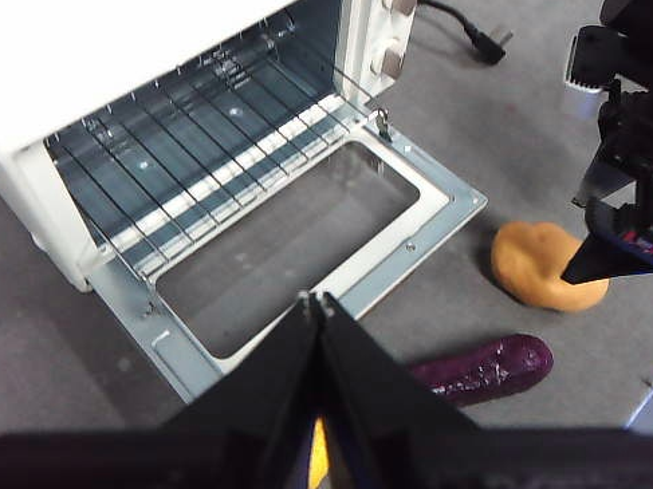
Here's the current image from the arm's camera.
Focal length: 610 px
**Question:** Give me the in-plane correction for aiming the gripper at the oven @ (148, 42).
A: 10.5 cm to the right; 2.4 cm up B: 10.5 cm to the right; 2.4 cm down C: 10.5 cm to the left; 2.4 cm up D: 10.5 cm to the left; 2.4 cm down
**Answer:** C: 10.5 cm to the left; 2.4 cm up

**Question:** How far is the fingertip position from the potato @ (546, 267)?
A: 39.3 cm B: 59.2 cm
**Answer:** A: 39.3 cm

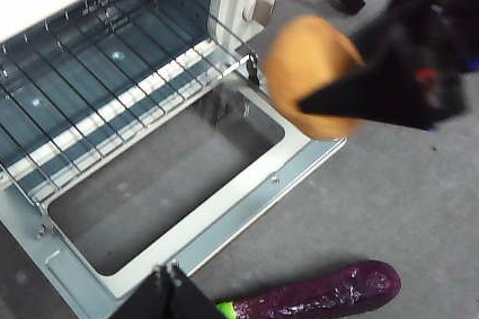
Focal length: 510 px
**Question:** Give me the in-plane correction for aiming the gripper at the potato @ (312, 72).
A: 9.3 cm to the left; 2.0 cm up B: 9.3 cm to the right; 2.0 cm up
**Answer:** B: 9.3 cm to the right; 2.0 cm up

